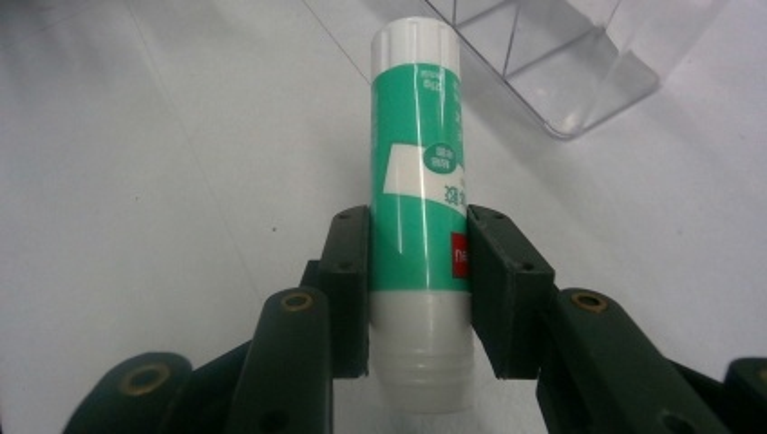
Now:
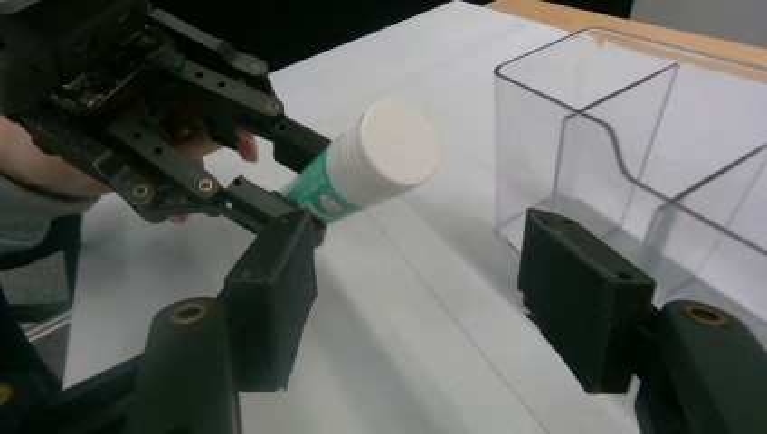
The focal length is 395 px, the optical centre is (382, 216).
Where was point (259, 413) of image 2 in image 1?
[167, 154]
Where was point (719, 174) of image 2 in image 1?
out of view
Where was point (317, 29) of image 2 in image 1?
out of view
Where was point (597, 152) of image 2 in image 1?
out of view
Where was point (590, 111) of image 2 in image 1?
out of view
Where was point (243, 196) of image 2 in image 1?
moved
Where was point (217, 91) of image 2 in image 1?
out of view
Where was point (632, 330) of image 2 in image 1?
on the gripper
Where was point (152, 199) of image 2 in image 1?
moved
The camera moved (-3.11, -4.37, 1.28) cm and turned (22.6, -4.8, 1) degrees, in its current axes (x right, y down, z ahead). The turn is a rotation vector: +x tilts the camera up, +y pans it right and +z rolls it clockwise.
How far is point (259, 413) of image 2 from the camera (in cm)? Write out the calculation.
Match in image 1: (167, 154)
Lens distortion: small
With the camera's turn undone = (167, 154) rotated by (-22.6, 4.8, -1) degrees = (205, 315)
Disparity in y = 315 - 413 = -98 px
Pixels from centre = 315 - 216 = 99 px
Depth = (focal length × move down - pixels from centre × move ahead) / disparity = (395 × (-4.37) - 99 × 1.28) / (-98) = (-1726.15 - 126.72) / (-98) = -1852.87 / (-98) = 18.9 cm
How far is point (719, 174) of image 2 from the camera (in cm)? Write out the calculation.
Match in image 1: out of view, so can't triangulate
Estimated depth ≈ 12.9 cm
